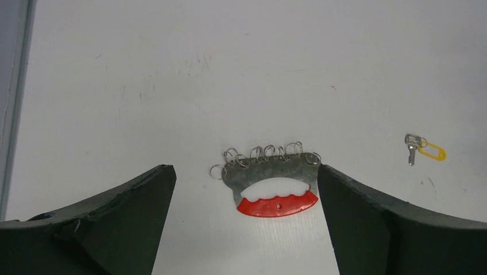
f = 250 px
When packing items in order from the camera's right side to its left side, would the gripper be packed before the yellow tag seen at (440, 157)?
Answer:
no
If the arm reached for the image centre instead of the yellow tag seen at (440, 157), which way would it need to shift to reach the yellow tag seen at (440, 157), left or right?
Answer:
right
